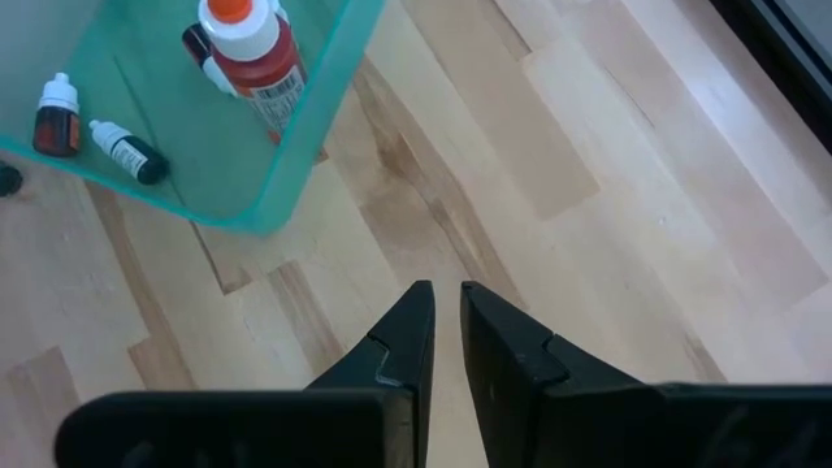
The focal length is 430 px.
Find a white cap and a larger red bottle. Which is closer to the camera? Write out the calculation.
White cap: at (59, 96), depth ≈ 23.6 cm
Larger red bottle: at (250, 33), depth ≈ 15.9 cm
Compare the depths: 15.9 < 23.6
Closer: larger red bottle
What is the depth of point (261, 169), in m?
0.248
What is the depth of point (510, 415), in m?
0.076
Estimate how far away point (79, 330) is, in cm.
22.7
